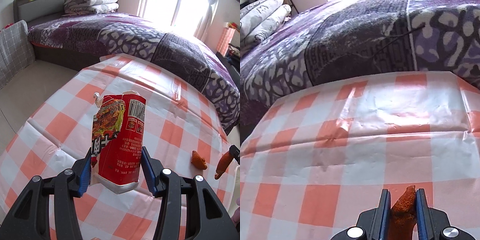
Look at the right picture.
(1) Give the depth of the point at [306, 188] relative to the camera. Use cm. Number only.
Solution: 25.4
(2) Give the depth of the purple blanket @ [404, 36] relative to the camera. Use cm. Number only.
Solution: 37.0
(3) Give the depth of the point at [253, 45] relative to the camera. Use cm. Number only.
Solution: 135.1
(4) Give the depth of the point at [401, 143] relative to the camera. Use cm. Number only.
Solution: 24.0
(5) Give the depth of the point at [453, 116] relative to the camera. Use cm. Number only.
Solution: 24.6
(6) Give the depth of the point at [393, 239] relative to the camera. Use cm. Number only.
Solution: 9.7
